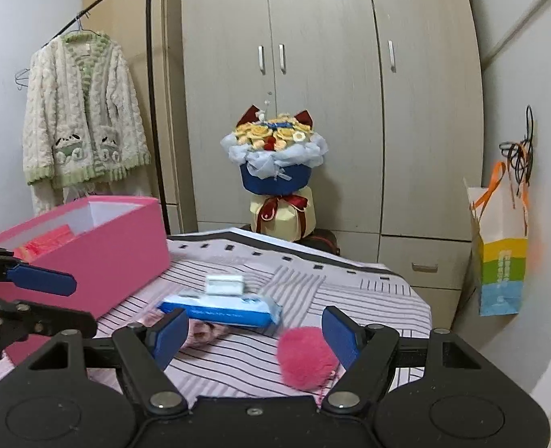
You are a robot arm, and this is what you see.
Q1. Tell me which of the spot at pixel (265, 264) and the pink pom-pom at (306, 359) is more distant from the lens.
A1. the spot at pixel (265, 264)

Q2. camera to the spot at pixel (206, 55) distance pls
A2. about 0.970 meters

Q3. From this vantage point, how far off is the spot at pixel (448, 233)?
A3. about 0.913 meters

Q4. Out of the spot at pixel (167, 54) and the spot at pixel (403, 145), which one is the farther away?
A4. the spot at pixel (167, 54)

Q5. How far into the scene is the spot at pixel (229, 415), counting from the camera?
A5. about 0.050 meters

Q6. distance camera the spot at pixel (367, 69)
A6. about 0.838 meters

